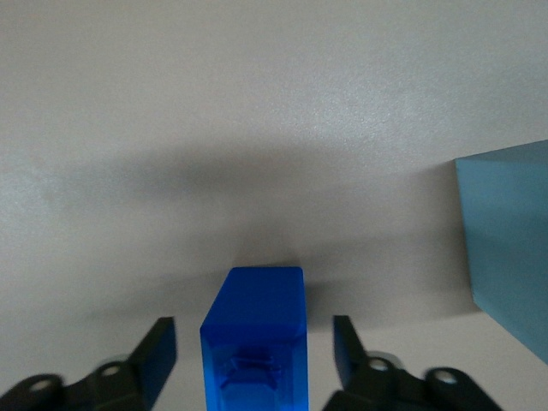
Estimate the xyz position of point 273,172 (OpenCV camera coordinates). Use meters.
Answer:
(-0.003, -0.020, 0.194)

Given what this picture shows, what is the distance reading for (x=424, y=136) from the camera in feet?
0.613

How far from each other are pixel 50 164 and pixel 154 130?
69 millimetres

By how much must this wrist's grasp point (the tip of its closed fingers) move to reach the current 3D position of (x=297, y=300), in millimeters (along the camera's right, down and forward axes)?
(19, -9, 1)

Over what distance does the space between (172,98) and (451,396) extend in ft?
0.612

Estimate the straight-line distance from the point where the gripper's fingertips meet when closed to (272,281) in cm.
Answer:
2.8

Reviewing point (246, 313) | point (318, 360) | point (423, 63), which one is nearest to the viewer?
point (246, 313)

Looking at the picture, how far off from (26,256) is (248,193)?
0.149m

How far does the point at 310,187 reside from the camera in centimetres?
19.4

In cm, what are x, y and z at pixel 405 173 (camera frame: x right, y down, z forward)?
(7.4, -1.9, 19.0)

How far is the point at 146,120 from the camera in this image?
0.631 feet

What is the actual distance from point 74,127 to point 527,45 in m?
0.260

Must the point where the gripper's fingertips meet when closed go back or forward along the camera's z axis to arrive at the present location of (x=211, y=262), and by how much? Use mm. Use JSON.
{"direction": "forward", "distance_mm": 49}

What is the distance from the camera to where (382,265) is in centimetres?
19.9

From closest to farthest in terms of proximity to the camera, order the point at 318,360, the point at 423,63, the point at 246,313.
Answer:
the point at 246,313
the point at 423,63
the point at 318,360

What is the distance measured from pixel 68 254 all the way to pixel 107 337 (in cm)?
6.0

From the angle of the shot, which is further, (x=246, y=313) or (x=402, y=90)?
(x=402, y=90)

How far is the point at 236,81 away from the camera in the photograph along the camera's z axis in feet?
0.614

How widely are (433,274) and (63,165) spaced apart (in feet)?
0.765

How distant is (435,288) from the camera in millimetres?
199

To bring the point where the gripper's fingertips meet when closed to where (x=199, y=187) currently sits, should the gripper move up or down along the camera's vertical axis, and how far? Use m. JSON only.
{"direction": "up", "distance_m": 0.064}

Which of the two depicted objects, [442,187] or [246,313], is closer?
[246,313]

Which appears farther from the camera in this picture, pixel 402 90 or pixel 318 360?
pixel 318 360

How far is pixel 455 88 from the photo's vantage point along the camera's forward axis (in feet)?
0.597

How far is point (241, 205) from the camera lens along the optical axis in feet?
0.648

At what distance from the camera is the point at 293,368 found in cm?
13.3

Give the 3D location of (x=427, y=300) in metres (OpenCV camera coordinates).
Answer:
(0.091, 0.057, 0.200)
